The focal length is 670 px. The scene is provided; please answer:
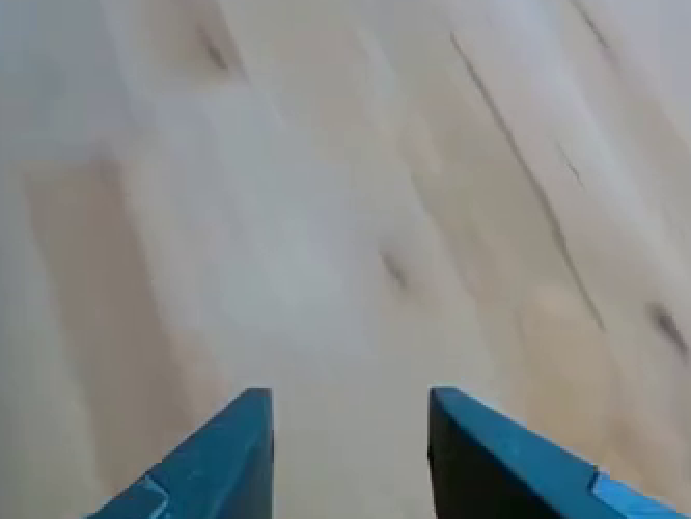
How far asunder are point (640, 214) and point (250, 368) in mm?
164

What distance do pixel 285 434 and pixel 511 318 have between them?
90 mm

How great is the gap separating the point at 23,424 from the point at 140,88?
12.3cm

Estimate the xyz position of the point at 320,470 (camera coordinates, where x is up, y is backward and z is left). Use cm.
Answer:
(-6.4, -20.0, 0.8)

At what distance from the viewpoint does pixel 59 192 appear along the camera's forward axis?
0.217m

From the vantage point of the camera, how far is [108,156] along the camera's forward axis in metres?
0.226

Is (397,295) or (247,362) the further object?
(397,295)

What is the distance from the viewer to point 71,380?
0.193 m

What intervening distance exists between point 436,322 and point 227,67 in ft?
0.399

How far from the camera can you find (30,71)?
0.232 metres

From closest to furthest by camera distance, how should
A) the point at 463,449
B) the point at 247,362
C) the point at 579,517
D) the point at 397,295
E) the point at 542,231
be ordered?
the point at 579,517 < the point at 463,449 < the point at 247,362 < the point at 397,295 < the point at 542,231

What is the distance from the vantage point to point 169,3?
0.847 ft

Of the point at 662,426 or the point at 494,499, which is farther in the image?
the point at 662,426

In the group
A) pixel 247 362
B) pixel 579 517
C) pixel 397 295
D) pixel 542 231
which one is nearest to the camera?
pixel 579 517

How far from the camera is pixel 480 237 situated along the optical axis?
24.8cm

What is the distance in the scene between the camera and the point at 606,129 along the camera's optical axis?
0.284 meters

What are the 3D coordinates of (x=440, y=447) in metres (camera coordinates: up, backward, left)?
(-0.027, -0.096, -0.014)

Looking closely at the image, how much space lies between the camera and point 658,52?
0.309 m

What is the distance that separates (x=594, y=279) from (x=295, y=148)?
0.119 metres

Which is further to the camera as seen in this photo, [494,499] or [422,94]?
[422,94]

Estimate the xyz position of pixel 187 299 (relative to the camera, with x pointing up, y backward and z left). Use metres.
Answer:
(-0.013, -0.212, 0.051)

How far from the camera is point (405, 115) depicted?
26.3 cm

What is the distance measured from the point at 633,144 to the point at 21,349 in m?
0.243
